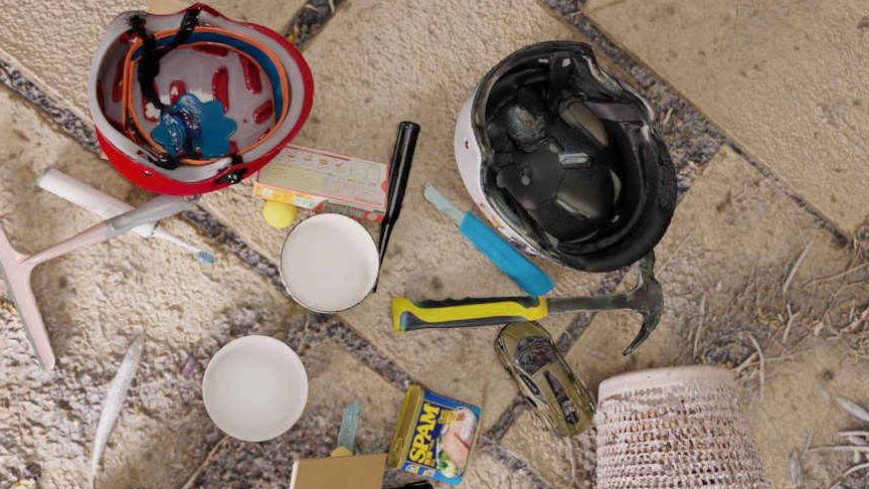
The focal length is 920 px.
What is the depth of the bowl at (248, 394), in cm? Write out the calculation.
Opposite edges: (257, 334), (257, 441)
Actual size parallel to the image plane ≈ 12.3 cm
Size in the image = 441 − 334 = 107 px
Distance = focal length × actual size / size in the image = 920 × 12.3 / 107 = 105.8 cm
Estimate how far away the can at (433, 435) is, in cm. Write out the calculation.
Opposite edges: (447, 397), (422, 476)
Actual size parallel to the image plane ≈ 9.8 cm
Size in the image = √((447 − 422)² + (476 − 397)²) = 83 px
Distance = focal length × actual size / size in the image = 920 × 9.8 / 83 = 108.6 cm
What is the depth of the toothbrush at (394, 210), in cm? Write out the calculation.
Opposite edges: (413, 122), (377, 279)
Actual size parallel to the image plane ≈ 19.5 cm
Size in the image = √((413 − 377)² + (279 − 122)²) = 161 px
Distance = focal length × actual size / size in the image = 920 × 19.5 / 161 = 111.4 cm
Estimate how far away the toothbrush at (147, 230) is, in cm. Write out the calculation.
Opposite edges: (39, 175), (214, 259)
Actual size parallel to the image plane ≈ 22.7 cm
Size in the image = √((214 − 39)² + (259 − 175)²) = 194 px
Distance = focal length × actual size / size in the image = 920 × 22.7 / 194 = 107.6 cm
